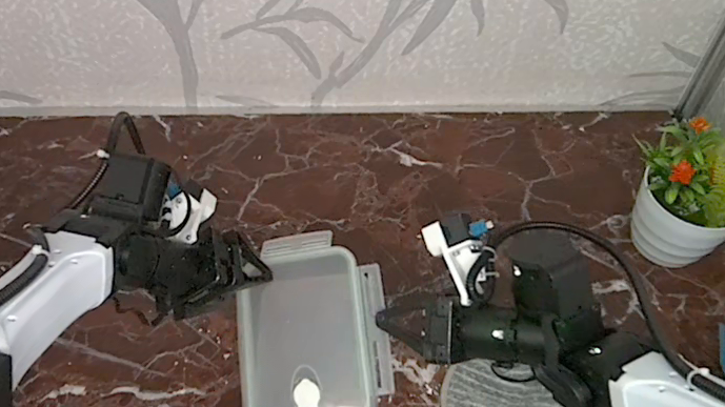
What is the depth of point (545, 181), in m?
1.150
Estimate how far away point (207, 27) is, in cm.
115.1
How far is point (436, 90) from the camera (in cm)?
124.6
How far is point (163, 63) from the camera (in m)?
1.198
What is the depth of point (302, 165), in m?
1.167
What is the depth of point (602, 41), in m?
1.182
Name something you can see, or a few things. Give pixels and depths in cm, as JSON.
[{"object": "potted plant white pot", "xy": [660, 236], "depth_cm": 99.0}]
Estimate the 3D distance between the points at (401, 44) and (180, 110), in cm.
36.8
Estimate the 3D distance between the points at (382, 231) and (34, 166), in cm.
52.9
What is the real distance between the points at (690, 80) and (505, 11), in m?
0.339
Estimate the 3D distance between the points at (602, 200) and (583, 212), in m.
0.035
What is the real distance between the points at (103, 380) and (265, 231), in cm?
29.6
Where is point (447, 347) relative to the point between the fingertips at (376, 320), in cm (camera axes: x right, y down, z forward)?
5.7, 0.9, -9.3
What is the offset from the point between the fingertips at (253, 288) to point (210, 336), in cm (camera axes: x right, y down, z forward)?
-5.8, 7.3, 9.2
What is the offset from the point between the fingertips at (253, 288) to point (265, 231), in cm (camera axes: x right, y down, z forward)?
0.9, -5.2, 19.9
